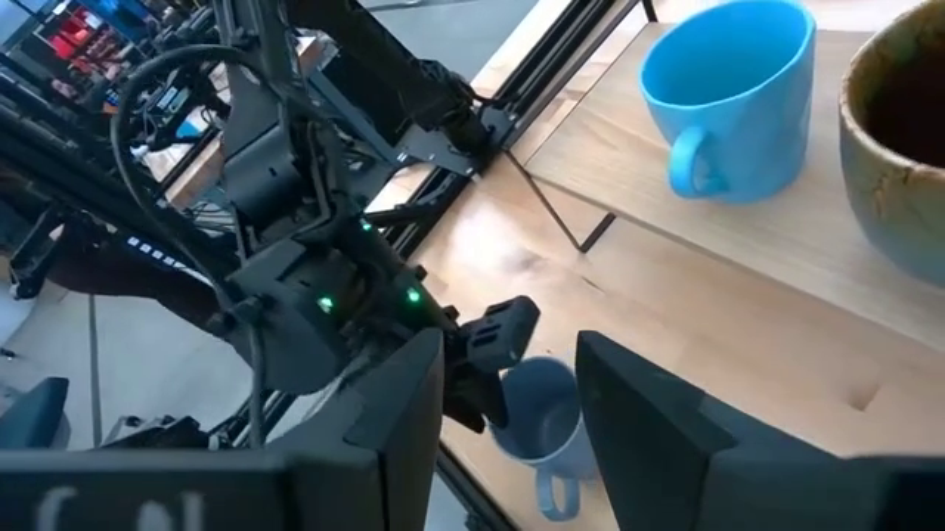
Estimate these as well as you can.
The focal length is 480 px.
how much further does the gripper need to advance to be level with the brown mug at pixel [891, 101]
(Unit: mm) 125 mm forward.
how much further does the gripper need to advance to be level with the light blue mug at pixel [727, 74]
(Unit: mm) 235 mm forward.
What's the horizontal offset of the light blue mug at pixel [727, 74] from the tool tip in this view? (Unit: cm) From here, 15.4 cm to the right.
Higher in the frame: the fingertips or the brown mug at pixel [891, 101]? In the frame, the brown mug at pixel [891, 101] appears higher than the fingertips.
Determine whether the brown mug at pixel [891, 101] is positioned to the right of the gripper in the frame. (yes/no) Yes
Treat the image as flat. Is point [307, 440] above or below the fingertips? In the image, point [307, 440] is below the fingertips.
